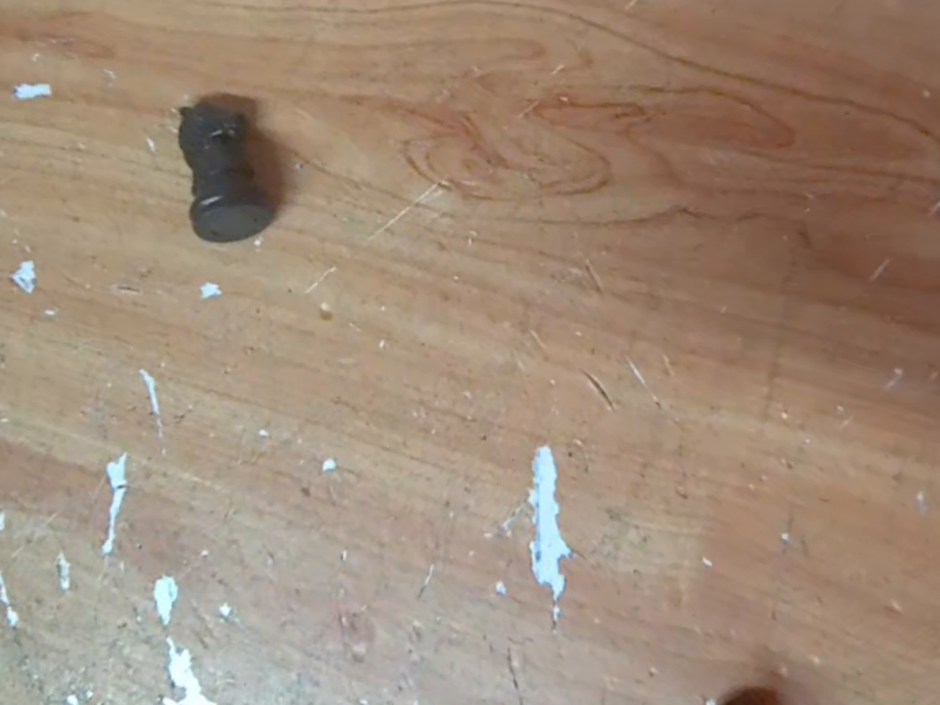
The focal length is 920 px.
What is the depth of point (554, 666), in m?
0.192
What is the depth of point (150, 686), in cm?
21.2
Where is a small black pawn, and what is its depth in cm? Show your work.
Location: (228, 213)
Edges: (204, 103), (238, 239)
Apparent span = √((238 - 204)² + (239 - 103)²) = 140 px
Real span ≈ 3.2 cm
Distance from the camera = focal length × real span / apparent span = 920 × 3.2 / 140 = 21.0 cm
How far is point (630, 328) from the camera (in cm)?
19.3
